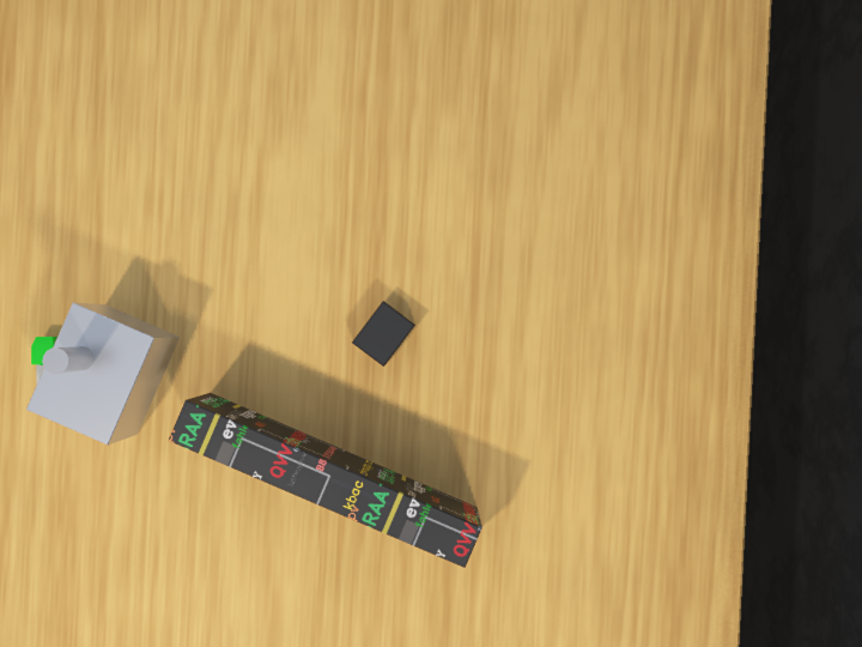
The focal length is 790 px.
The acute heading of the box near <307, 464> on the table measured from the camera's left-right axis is 23°.
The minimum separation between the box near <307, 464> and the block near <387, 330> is 6 centimetres.
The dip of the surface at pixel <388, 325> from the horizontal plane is 0°.
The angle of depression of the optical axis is 90°.
